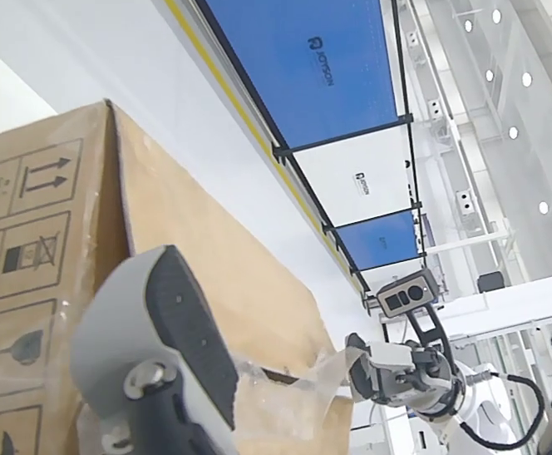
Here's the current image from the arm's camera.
The camera is separated from the spot at pixel 62,403 by 0.15 m.
How much farther the spot at pixel 75,76 is than the spot at pixel 67,187 from the camera: 1.24 m.
Between the spot at pixel 511,211 and the spot at pixel 377,75, the more distant from the lens is the spot at pixel 511,211.
